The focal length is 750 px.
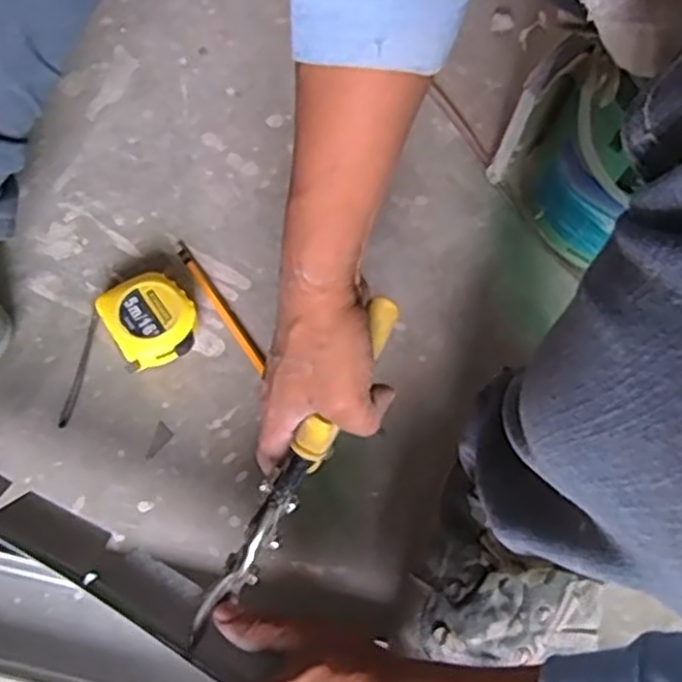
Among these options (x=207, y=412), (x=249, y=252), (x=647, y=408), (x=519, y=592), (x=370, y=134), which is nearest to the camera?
(x=647, y=408)

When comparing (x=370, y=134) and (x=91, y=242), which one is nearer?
(x=370, y=134)

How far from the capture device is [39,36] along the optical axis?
18.03 inches

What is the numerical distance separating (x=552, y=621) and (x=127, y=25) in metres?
0.648

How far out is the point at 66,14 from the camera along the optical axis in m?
0.466

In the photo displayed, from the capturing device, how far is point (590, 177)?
605 millimetres

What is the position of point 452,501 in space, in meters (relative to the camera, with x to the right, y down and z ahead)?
(0.072, 0.104, 0.489)

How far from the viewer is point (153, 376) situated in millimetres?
582

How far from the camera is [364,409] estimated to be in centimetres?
42.6

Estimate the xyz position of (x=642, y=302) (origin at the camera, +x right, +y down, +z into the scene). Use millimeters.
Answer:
(65, -8, 169)

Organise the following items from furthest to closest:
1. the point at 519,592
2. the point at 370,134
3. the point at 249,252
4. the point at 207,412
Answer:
1. the point at 249,252
2. the point at 207,412
3. the point at 519,592
4. the point at 370,134

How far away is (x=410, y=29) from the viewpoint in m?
0.366

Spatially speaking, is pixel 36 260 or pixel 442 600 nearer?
pixel 442 600

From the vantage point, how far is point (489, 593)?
1.504ft

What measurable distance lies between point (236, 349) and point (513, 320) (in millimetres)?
234

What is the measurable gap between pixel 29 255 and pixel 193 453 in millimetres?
224

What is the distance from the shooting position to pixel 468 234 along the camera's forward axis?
2.245ft

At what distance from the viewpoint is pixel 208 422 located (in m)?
0.576

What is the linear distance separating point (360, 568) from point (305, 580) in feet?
0.135

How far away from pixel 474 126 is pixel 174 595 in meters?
0.511

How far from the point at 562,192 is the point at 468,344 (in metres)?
0.149

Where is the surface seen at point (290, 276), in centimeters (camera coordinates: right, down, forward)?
(-2.8, -3.6, 42.1)
